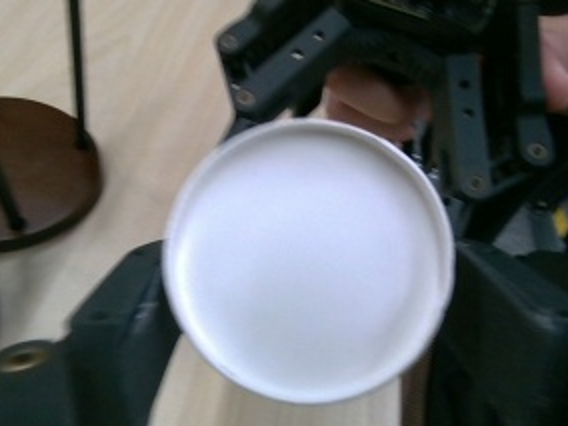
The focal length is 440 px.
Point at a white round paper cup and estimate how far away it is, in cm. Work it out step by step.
Location: (309, 249)
Edge pixels: (173, 216), (444, 306)
Size in pixels = √((444 − 173)² + (306 − 216)²) = 286 px
True size ≈ 5.8 cm
Depth = focal length × true size / size in pixels = 440 × 5.8 / 286 = 8.9 cm
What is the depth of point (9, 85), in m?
0.285
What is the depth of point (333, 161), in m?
0.091
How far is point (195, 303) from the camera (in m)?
0.088
